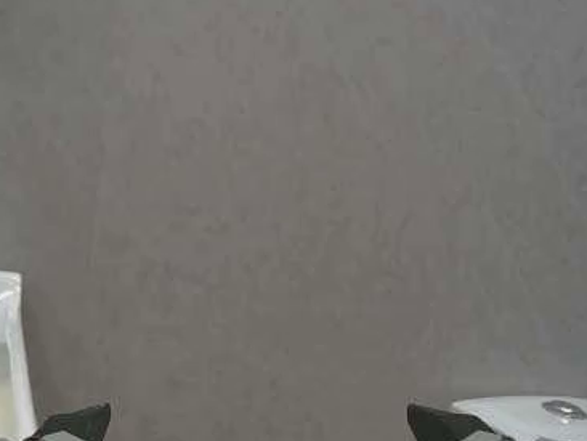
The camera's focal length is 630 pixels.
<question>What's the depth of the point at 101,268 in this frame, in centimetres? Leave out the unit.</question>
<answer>77.9</answer>
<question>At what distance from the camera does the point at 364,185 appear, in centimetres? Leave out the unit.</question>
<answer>94.0</answer>
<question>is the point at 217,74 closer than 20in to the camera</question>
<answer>No</answer>
